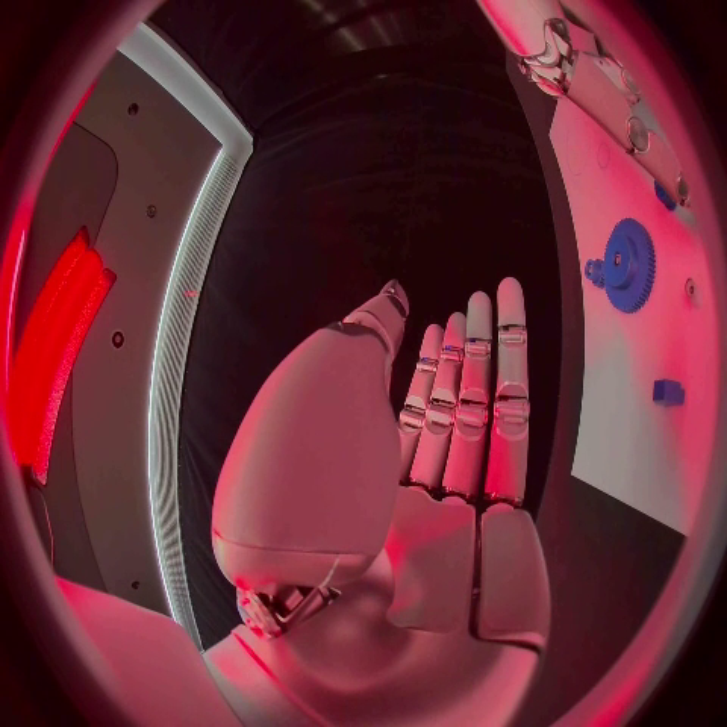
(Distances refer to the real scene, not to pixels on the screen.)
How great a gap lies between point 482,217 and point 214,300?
1.27m

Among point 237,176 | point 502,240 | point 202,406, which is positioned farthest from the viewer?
point 237,176

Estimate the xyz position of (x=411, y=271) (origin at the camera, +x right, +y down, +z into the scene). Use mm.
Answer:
(133, -224, 586)

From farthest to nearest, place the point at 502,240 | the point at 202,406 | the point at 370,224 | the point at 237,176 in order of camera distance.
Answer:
1. the point at 237,176
2. the point at 202,406
3. the point at 370,224
4. the point at 502,240

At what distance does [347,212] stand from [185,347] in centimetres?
112.0

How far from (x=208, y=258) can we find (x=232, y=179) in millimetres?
563

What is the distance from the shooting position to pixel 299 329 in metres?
0.69

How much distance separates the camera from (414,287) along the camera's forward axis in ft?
1.89

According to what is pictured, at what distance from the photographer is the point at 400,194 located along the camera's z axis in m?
0.64

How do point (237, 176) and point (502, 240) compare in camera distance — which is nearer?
point (502, 240)

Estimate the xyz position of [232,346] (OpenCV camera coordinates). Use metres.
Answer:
(-0.604, -0.069, 0.813)

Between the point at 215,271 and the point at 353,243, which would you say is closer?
the point at 353,243

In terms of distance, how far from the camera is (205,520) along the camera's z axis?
75.6 centimetres

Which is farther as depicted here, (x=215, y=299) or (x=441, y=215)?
(x=215, y=299)

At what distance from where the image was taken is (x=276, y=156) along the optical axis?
1.01 metres

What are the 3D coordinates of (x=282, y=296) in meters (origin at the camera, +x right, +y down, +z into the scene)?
(-0.326, -0.214, 0.745)

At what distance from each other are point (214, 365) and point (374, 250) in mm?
855

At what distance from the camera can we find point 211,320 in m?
0.91

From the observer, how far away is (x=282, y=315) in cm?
72.9

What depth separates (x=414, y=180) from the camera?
63.2cm

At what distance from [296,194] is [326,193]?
19.4 centimetres

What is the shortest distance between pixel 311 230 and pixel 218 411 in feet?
2.48

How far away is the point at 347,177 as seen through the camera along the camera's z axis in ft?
2.44
